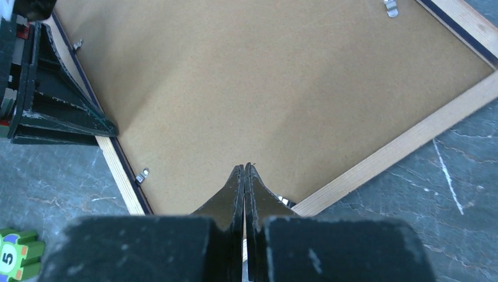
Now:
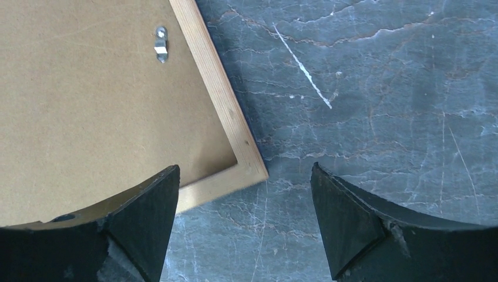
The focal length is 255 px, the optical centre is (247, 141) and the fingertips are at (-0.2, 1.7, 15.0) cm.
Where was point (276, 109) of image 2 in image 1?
[408, 194]
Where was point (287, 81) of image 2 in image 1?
[426, 176]
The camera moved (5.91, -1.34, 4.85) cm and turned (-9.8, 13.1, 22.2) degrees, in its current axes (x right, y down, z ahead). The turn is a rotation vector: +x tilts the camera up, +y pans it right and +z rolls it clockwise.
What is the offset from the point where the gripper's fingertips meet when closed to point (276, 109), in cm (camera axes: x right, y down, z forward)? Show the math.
Same point in image 1: (408, 194)
Lens distortion: small
Corrected for the turn = (408, 194) rotated by (9.8, -13.1, -22.2) degrees = (336, 100)
Shift in x = 336 - 276 = 60 px
Pixels from centre = 336 - 247 = 89 px
Depth = (focal length * move right - pixels from centre * move ahead) / shift = (255 * 5.91 - 89 * 4.85) / 60 = (1507.05 - 431.65) / 60 = 1075.4 / 60 = 17.9 cm
Right of the camera = (x - centre x) * depth / focal length = (276 - 247) * 17.9 / 255 = 2.0 cm
Down from the camera = (y - centre y) * depth / focal length = (109 - 141) * 17.9 / 255 = -2.2 cm
Offset = (right, down, depth) - fingertips = (2.0, -2.2, 17.9) - (-0.2, 1.7, 15.0) = (2.2, -3.9, 2.9) cm
Between the fingers? no
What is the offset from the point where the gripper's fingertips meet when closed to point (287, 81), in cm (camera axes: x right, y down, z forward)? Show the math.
Same point in image 1: (426, 176)
Lens distortion: small
Corrected for the turn = (426, 176) rotated by (9.8, -13.1, -22.2) degrees = (345, 79)
Shift in x = 345 - 287 = 58 px
Pixels from centre = 345 - 247 = 98 px
Depth = (focal length * move right - pixels from centre * move ahead) / shift = (255 * 5.91 - 98 * 4.85) / 58 = (1507.05 - 475.3) / 58 = 1031.75 / 58 = 17.8 cm
Right of the camera = (x - centre x) * depth / focal length = (287 - 247) * 17.8 / 255 = 2.8 cm
Down from the camera = (y - centre y) * depth / focal length = (81 - 141) * 17.8 / 255 = -4.2 cm
Offset = (right, down, depth) - fingertips = (2.8, -4.2, 17.8) - (-0.2, 1.7, 15.0) = (3.0, -5.9, 2.8) cm
Between the fingers? no
